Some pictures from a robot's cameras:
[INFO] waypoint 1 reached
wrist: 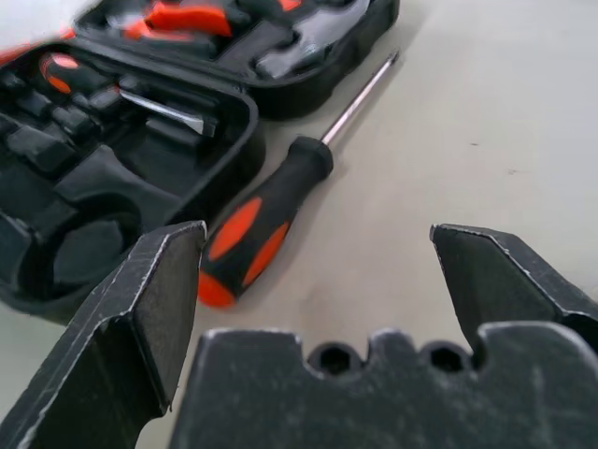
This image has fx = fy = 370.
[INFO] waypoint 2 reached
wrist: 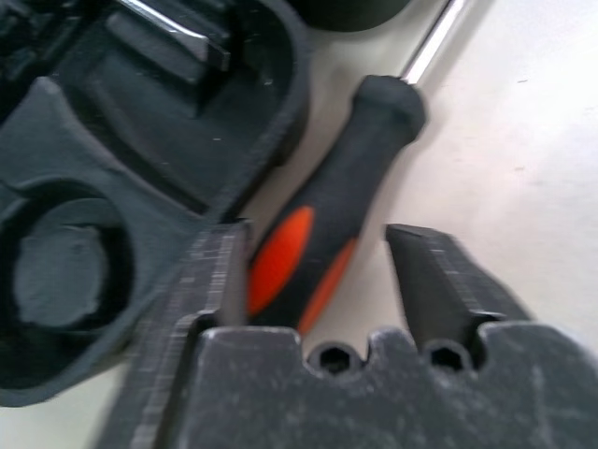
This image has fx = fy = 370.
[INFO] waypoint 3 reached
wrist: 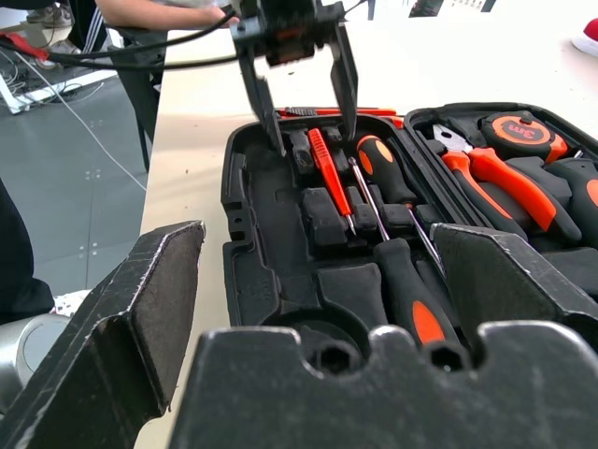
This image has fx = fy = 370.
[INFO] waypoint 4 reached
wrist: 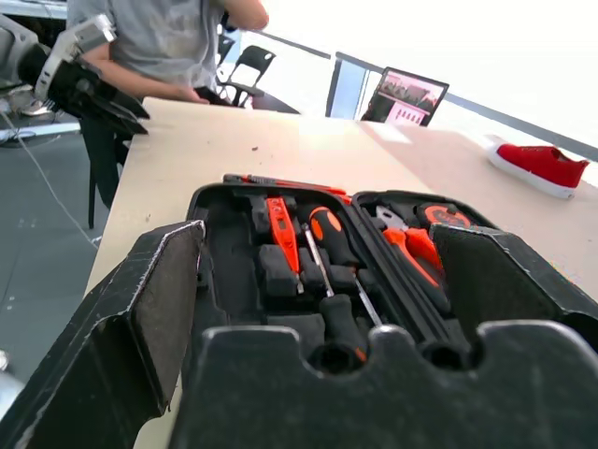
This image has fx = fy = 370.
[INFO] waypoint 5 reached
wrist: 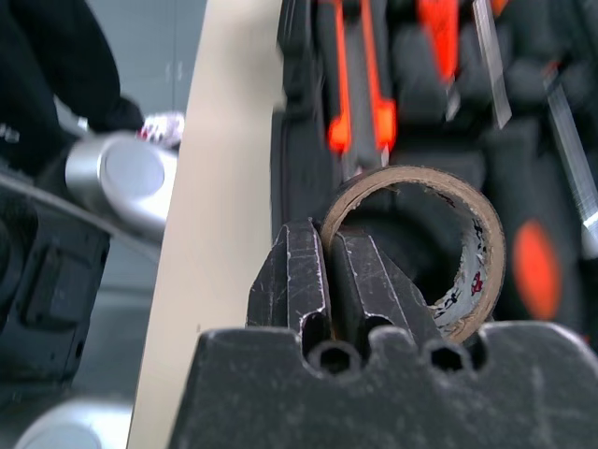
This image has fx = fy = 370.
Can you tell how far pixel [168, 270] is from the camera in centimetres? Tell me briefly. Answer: Looks like 16.1 centimetres.
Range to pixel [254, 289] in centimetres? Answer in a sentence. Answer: It's roughly 7.2 centimetres from the lens.
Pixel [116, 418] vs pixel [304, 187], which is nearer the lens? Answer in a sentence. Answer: Pixel [304, 187] is closer.
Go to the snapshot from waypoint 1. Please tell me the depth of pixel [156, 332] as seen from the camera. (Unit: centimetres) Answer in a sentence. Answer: The camera is 6.5 centimetres from pixel [156, 332].
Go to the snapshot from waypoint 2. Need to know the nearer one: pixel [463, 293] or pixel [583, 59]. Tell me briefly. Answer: Should be pixel [463, 293].
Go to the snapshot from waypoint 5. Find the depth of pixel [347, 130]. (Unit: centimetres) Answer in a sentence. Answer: The camera is 14.2 centimetres from pixel [347, 130].
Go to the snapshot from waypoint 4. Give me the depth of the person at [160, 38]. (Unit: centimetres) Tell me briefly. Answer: Maybe 85.0 centimetres.
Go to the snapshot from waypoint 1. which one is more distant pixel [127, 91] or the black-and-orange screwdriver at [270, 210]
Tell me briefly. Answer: pixel [127, 91]
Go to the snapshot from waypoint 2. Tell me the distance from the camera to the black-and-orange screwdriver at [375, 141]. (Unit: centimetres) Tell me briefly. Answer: Looks like 10.1 centimetres.
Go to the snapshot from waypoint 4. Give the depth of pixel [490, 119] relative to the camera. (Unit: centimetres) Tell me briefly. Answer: Approximately 95.3 centimetres.
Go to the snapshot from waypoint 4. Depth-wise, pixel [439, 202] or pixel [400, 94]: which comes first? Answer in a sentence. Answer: Pixel [439, 202] is the nearer one.
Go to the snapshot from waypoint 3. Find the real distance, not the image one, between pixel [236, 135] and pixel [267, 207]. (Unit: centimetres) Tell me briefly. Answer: roughly 7.3 centimetres
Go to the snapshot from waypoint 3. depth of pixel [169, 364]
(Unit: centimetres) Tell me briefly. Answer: 7.0 centimetres.
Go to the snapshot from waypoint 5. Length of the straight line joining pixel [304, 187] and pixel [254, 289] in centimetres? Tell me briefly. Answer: Around 7.2 centimetres.
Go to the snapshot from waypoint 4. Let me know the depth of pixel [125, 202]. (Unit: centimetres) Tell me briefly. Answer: Estimated at 33.9 centimetres.
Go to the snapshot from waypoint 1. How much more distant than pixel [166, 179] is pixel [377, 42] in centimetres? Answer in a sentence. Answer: I'd say 3.9 centimetres.
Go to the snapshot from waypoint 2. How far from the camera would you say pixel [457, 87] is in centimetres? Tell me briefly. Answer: Depth: 11.5 centimetres.
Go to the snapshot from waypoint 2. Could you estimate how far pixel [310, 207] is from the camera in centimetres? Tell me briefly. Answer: Close to 9.9 centimetres.
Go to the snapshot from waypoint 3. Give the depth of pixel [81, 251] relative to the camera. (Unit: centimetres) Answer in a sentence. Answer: The depth is 122.6 centimetres.
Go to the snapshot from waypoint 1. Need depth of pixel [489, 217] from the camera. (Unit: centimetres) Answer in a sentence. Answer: The camera is 14.8 centimetres from pixel [489, 217].
